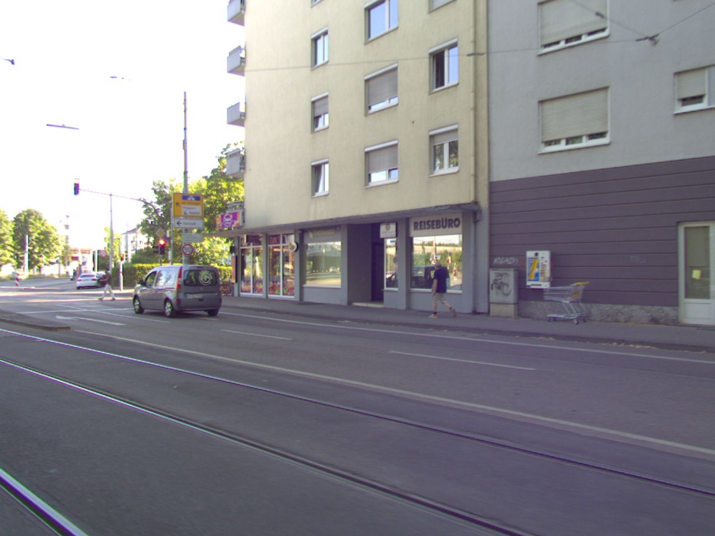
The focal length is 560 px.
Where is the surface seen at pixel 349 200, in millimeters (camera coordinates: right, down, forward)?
(-295, -2609, 21843)

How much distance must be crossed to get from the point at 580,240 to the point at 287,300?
14.5 m

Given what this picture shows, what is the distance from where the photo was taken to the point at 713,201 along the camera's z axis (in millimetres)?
12600

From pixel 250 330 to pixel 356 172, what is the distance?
777 centimetres

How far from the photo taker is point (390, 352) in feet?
38.7

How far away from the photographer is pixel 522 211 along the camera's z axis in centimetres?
1581

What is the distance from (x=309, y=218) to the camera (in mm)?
24028

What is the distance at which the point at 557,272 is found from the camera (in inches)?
594

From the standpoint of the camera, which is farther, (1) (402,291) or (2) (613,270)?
(1) (402,291)

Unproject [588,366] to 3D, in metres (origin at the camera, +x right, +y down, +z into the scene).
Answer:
(4.19, 1.73, 9.96)

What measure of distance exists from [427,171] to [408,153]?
1138 millimetres

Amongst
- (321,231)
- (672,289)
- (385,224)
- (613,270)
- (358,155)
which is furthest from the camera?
(321,231)

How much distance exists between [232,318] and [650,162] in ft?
50.4

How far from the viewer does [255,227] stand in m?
27.8

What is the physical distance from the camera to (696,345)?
1157cm

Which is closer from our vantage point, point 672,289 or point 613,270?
point 672,289

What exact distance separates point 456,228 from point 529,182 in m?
2.85

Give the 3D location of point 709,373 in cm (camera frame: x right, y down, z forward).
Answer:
(579, 170, 901)

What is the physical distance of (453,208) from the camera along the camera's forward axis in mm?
17599

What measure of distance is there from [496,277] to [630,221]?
3.86 m

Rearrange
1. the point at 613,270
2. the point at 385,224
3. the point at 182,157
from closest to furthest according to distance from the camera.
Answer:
the point at 613,270 → the point at 385,224 → the point at 182,157

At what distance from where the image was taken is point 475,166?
16.9 m

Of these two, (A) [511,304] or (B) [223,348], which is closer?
(B) [223,348]
